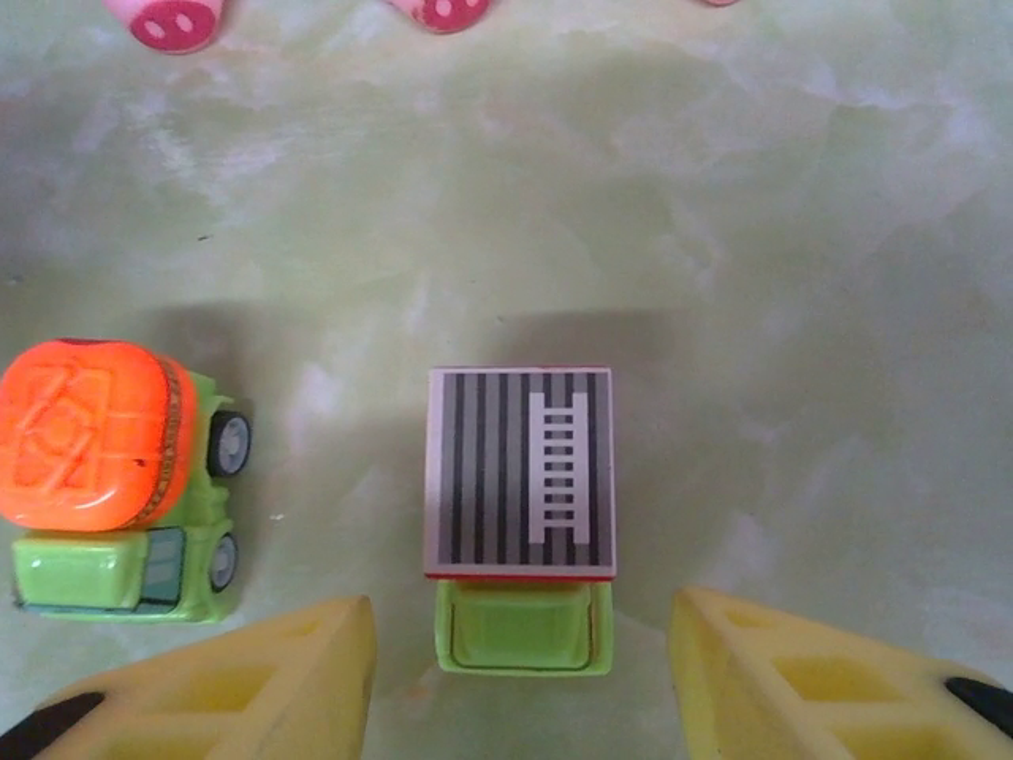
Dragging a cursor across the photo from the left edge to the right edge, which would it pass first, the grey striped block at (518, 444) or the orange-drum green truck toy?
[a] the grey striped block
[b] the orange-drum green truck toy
[b]
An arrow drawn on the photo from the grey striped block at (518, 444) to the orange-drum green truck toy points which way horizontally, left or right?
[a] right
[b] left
[b]
